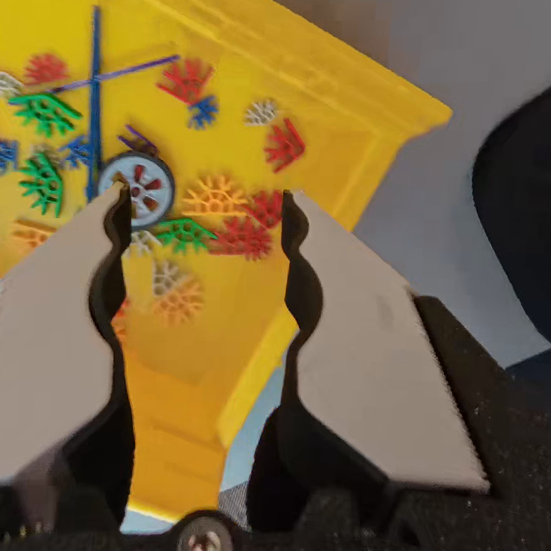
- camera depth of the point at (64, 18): 0.225m
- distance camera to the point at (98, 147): 0.247m
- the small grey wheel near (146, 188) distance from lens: 0.260m
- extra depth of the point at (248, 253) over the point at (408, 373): 0.207m
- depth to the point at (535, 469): 0.072m
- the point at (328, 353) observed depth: 0.084m
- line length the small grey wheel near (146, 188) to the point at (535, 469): 0.230m
